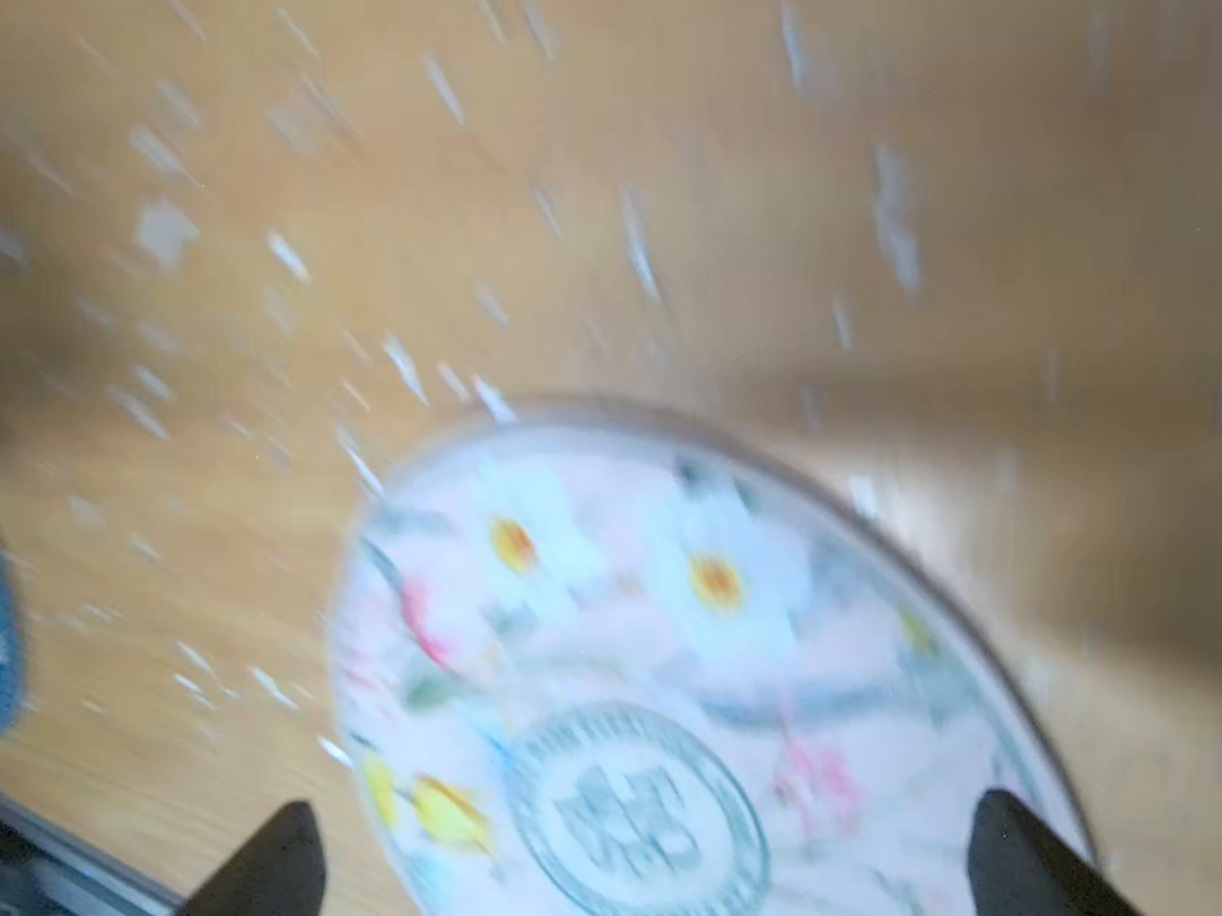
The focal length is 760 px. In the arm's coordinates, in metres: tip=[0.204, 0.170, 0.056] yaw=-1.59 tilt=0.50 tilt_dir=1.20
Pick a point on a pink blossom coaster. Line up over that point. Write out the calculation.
Pink blossom coaster: pixel (680, 720)
Going straight down, the gripper lands at: (748, 632)
Error right in the picture ≈ -0.014 m
Error up in the picture ≈ -0.022 m
Picture right, in the arm's axes = (cos(yaw), sin(yaw)) = (cos(-1.59), sin(-1.59)) = (-0.019, -1.000)
Picture up, in the arm's axes = (-sin(yaw), cos(yaw)) = (1.000, -0.019)
Move = error right · picture right + error up · picture up = -0.014 · (-0.019, -1.000) + (-0.022) · (1.000, -0.019) = (-0.022, 0.014) m
New position = tip + move = (0.204, 0.170) + (-0.022, 0.014) = (0.182, 0.184) m
Distance to move = √((-0.022)² + 0.014²) = 0.026 m
Lined up to begin with (within 0.02 m)? 0.026 ≥ 0.02, so no
